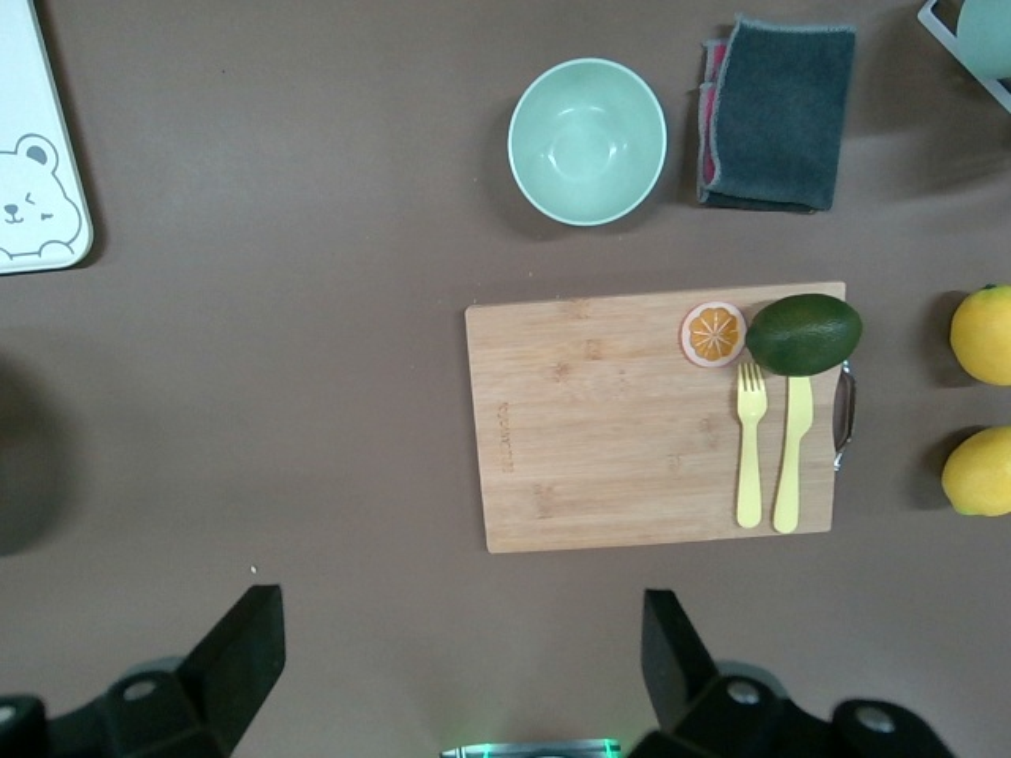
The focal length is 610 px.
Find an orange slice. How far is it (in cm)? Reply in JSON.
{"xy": [714, 324], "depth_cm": 52.9}
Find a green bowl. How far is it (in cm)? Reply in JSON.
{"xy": [588, 130], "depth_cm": 49.3}
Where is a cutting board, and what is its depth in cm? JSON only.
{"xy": [608, 438], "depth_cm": 56.0}
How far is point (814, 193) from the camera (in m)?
0.496
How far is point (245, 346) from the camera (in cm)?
55.9
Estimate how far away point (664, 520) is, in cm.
58.2
